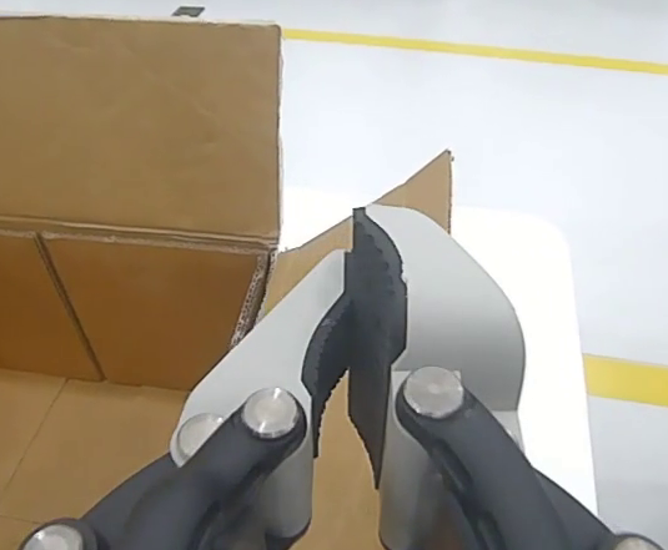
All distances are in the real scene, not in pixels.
<question>Please compute the straight-line distance between the point at [608, 160] and the point at [83, 326].</question>
<answer>171.8 centimeters.</answer>
<question>How far does the point at [387, 226] lie from the point of view of this shot?</question>
<answer>11.5 centimeters.</answer>
<question>Need depth of the point at [152, 256] from the camera.</question>
<answer>36.2 centimeters.</answer>
